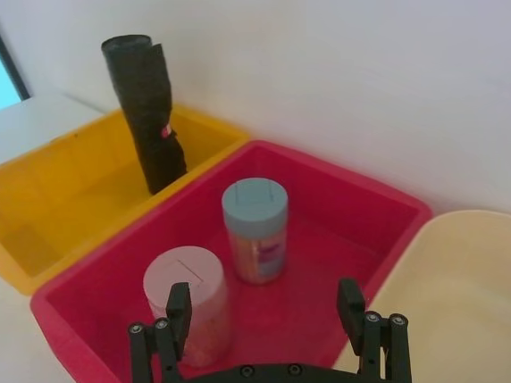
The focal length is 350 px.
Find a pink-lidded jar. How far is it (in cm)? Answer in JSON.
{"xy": [192, 265], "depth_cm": 22.0}
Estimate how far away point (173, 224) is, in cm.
29.3
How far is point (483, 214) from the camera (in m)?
0.245
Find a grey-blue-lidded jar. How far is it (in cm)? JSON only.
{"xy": [254, 203], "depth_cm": 25.9}
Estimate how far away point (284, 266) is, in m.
0.307
